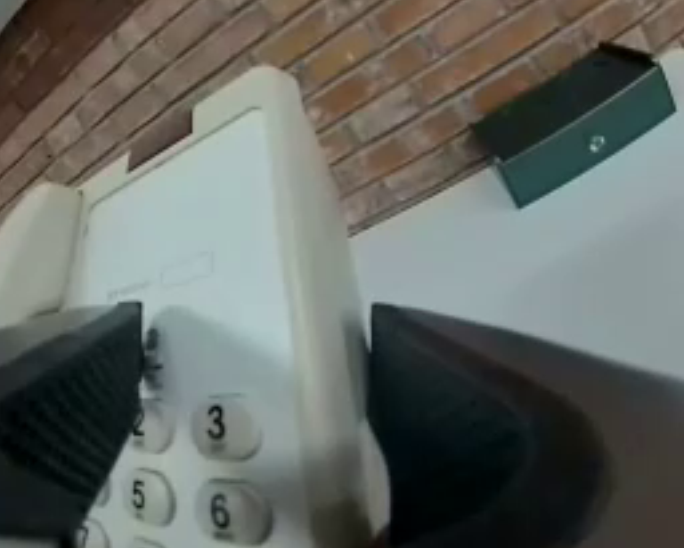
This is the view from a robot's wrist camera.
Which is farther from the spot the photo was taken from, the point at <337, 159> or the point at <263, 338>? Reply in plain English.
Comparing the point at <263, 338> and the point at <337, 159>, the more distant object is the point at <337, 159>.
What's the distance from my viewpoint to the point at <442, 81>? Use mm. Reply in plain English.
The point at <442, 81> lies at roughly 564 millimetres from the camera.
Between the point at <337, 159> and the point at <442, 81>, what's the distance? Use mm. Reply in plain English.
The point at <442, 81> lies at a distance from the point at <337, 159> of about 206 millimetres.
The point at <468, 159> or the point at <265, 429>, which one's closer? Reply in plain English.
Of the two, the point at <265, 429> and the point at <468, 159>, the one nearest the camera is the point at <265, 429>.
